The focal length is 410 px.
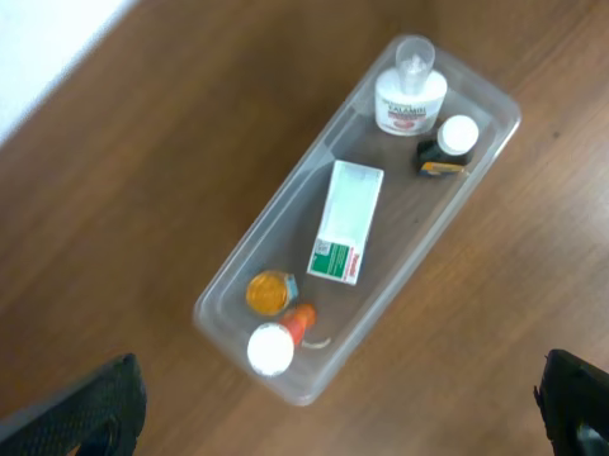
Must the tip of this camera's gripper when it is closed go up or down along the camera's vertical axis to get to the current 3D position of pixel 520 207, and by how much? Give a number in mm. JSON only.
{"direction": "up", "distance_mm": 56}

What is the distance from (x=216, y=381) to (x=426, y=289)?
25.2 cm

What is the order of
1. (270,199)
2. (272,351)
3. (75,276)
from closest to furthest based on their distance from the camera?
(272,351) → (270,199) → (75,276)

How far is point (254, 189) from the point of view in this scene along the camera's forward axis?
0.471 metres

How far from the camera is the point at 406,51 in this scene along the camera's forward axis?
30.8 centimetres

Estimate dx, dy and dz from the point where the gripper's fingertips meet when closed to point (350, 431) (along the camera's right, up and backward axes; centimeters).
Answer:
(4.1, -18.3, -34.0)

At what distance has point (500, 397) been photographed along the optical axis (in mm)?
409

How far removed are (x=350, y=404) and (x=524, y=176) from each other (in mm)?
308

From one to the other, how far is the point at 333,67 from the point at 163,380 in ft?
1.312

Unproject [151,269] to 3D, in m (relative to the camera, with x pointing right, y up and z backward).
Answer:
(-0.172, -0.047, -0.486)

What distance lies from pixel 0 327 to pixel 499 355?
22.32 inches

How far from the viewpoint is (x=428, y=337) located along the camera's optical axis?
0.426 meters

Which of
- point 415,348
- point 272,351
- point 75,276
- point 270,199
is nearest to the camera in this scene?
point 272,351

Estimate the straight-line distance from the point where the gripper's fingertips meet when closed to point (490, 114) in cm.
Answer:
32.3

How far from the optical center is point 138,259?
490 millimetres

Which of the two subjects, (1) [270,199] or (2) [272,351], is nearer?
(2) [272,351]

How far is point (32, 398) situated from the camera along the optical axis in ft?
1.647

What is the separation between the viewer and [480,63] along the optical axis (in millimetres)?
435

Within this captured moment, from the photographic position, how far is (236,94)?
1.584ft

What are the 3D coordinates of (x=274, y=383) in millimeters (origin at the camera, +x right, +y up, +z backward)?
(-27, -145, -389)

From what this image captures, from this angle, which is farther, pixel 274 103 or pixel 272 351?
pixel 274 103

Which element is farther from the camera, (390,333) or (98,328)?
(98,328)

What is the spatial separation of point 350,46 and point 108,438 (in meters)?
0.460

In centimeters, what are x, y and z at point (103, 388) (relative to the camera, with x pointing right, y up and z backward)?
(-3.9, -3.1, -8.4)

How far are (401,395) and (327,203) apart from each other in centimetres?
21.8

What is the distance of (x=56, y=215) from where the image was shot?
51.3cm

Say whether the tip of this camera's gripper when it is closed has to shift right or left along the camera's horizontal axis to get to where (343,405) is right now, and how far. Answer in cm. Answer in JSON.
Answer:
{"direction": "right", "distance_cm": 3.3}
